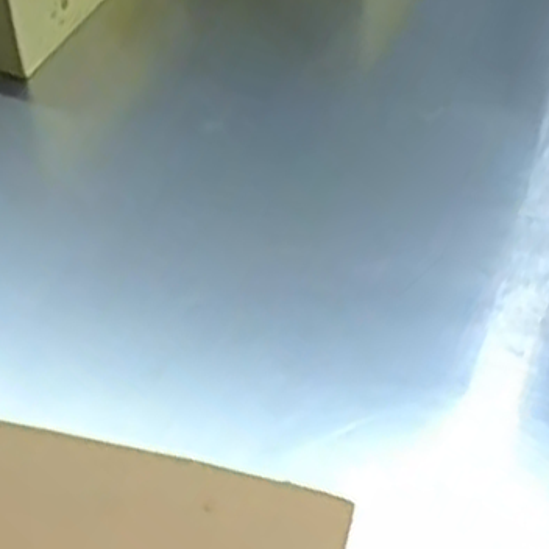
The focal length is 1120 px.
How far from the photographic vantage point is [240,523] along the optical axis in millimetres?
438

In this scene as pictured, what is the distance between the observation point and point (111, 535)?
1.419ft

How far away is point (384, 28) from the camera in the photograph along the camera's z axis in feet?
2.842

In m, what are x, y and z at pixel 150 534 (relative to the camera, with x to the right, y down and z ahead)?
(-0.048, 0.100, 0.435)

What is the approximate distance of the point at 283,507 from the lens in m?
0.444

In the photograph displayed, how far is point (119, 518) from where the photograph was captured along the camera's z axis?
1.434 ft

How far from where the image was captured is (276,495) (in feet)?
1.465

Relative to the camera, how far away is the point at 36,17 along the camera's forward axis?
75.7cm

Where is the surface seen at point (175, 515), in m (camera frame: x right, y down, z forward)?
(-0.039, 0.094, 0.440)

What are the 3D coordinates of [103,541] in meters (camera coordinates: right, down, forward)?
(-0.065, 0.102, 0.431)

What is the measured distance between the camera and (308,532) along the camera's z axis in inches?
17.23

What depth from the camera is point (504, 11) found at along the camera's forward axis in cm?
88.8
